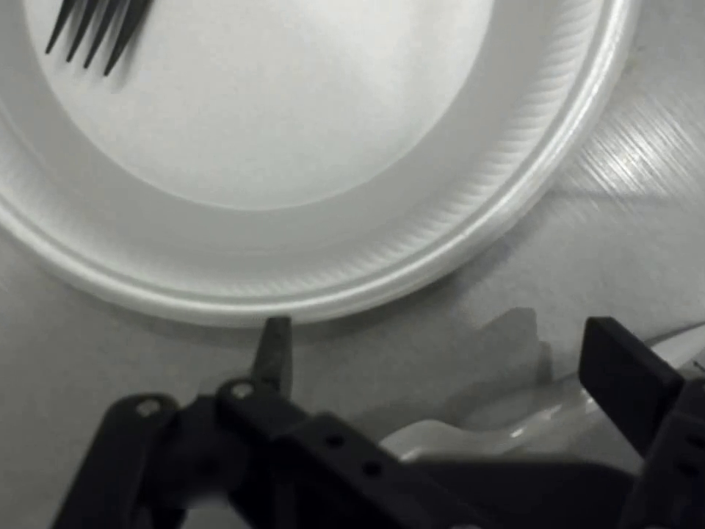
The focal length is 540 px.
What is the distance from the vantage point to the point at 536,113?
0.16 metres

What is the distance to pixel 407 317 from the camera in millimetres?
186

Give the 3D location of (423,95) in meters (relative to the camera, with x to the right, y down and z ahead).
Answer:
(0.023, -0.054, 0.175)

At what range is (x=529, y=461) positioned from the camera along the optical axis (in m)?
0.10

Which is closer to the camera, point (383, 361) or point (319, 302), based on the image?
point (319, 302)

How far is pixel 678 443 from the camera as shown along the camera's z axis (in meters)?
0.09

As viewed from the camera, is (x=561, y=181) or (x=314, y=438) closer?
(x=314, y=438)

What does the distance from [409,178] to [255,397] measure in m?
0.09

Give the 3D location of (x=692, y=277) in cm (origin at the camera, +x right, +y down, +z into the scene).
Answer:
(11.3, 0.4, 18.4)

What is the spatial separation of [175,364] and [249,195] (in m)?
0.07

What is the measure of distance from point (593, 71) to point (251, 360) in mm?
138

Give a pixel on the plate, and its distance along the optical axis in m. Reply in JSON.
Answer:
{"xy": [269, 253], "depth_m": 0.170}

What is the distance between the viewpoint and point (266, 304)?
15.8cm

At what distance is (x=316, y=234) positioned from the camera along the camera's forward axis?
173 millimetres

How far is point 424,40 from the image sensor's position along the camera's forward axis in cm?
17.3

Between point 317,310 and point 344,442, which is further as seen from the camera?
point 317,310

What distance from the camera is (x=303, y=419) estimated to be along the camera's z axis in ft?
0.33

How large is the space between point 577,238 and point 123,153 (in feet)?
0.51
